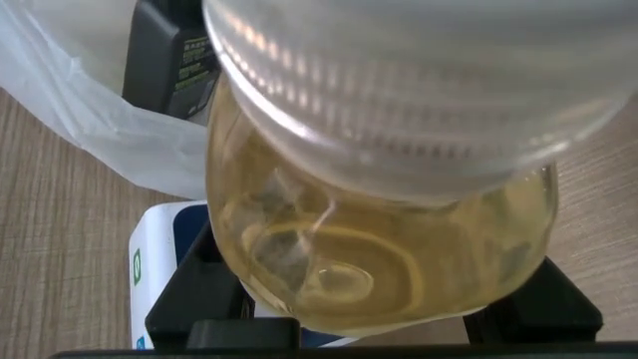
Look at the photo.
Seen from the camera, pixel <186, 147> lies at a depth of 20.3 cm.
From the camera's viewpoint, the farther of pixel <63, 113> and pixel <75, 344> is pixel <63, 113>.
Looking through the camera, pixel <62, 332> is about 15.2 cm away.
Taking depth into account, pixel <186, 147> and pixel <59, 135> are 7.6 cm apart.
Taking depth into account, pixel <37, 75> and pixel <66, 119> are 2.6 cm apart.
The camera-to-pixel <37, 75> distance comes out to 17.8 cm.
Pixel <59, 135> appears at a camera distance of 19.6 cm.
